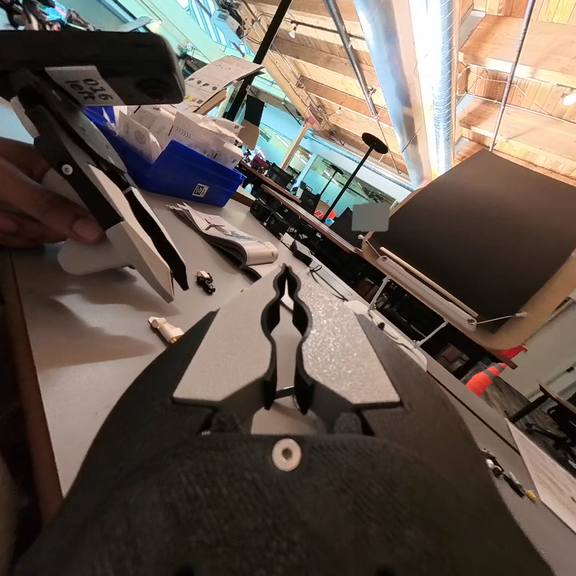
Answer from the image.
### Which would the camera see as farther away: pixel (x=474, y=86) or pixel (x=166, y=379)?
pixel (x=474, y=86)

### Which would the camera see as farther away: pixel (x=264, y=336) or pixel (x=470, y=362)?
pixel (x=470, y=362)

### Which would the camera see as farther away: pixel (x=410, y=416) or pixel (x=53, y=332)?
pixel (x=53, y=332)

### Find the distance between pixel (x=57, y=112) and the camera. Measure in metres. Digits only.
0.146

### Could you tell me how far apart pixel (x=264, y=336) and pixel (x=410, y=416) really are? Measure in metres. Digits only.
0.048

